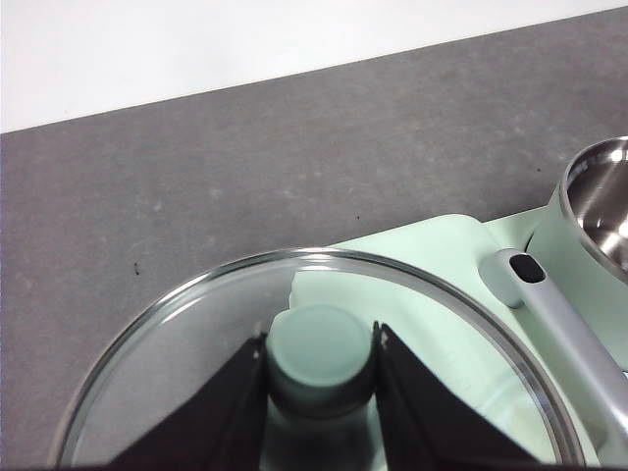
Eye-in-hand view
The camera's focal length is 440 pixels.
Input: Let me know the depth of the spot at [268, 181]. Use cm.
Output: Approximately 52 cm
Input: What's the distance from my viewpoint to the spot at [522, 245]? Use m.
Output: Approximately 0.39 m
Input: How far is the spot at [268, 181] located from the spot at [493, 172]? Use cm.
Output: Approximately 26 cm
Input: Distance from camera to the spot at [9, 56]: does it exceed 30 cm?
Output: Yes
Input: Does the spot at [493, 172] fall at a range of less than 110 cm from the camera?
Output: Yes
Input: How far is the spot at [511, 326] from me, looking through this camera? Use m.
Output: Approximately 0.30 m
